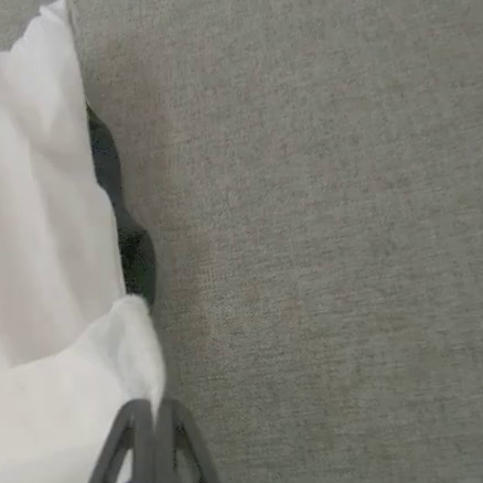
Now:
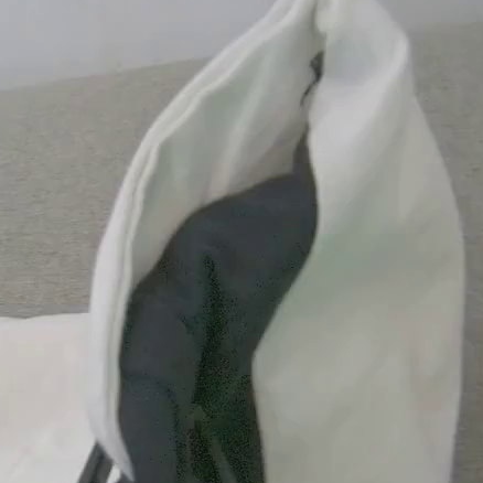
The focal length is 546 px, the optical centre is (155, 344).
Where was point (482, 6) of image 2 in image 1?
out of view
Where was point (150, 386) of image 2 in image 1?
moved
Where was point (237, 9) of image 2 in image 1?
out of view
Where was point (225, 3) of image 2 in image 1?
out of view
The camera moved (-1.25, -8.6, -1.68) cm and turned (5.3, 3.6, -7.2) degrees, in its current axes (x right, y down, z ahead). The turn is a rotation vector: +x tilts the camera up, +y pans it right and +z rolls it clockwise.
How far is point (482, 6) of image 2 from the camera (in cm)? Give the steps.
Same point in image 1: out of view, so can't triangulate
Estimated depth ~ 42.8 cm
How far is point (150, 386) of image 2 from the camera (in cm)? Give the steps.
Same point in image 1: it moved, so can't triangulate
Estimated depth ~ 8.9 cm
